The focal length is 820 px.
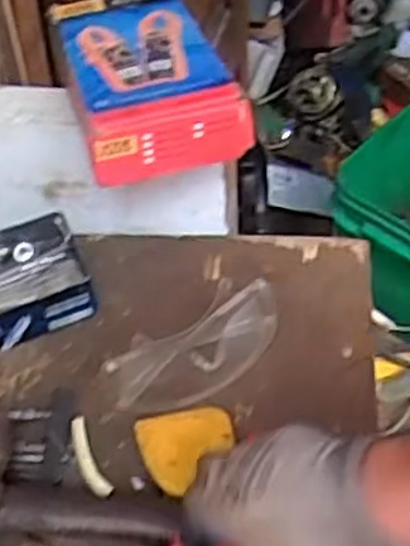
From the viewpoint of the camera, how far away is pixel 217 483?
488mm

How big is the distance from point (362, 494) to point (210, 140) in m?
0.31

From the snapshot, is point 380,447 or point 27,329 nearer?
point 380,447

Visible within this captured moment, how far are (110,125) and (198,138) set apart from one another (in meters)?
0.07

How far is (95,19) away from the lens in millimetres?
723

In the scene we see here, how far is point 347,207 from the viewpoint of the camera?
129.8cm

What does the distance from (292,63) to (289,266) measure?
2.848ft

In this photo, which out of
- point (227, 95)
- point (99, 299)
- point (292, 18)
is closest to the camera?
point (227, 95)

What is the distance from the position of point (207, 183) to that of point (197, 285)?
97 millimetres

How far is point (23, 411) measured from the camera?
0.66 m

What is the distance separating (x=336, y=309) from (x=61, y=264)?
0.24 m

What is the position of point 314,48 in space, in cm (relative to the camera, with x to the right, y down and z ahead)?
(20.1, -41.0, 148.1)

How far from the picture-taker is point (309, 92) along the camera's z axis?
150.3 centimetres

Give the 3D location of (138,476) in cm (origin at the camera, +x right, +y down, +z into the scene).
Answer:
(-5.2, 15.3, 63.7)

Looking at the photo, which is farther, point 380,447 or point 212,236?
point 212,236

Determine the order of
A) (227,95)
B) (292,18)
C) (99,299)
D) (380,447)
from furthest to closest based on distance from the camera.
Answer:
(292,18), (99,299), (227,95), (380,447)

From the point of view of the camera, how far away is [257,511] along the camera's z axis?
1.518 feet

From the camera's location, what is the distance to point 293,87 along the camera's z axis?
1511 mm

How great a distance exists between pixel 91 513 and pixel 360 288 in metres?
0.29

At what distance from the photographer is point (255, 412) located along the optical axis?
25.75 inches

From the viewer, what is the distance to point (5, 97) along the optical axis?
29.04 inches

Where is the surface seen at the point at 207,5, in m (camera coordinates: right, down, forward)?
(0.004, -0.380, 1.137)

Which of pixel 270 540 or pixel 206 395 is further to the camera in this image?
pixel 206 395
